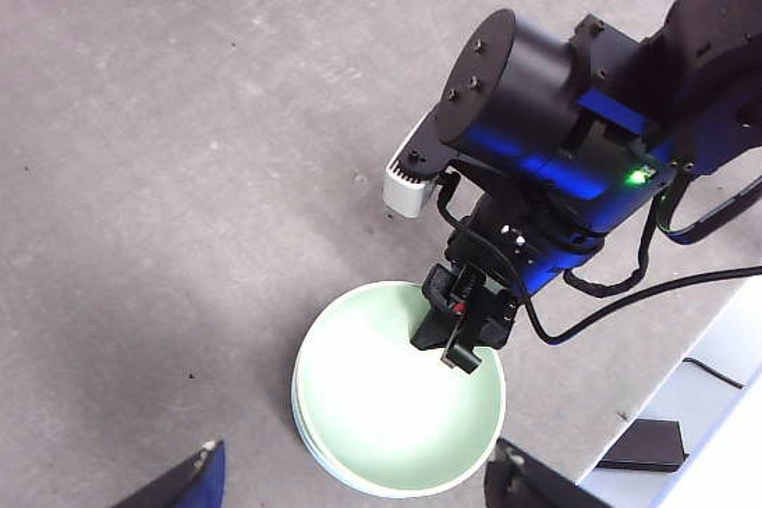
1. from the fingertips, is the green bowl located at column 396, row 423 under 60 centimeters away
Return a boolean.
true
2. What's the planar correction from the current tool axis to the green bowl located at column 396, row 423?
2.7 centimeters to the right; 14.5 centimeters down
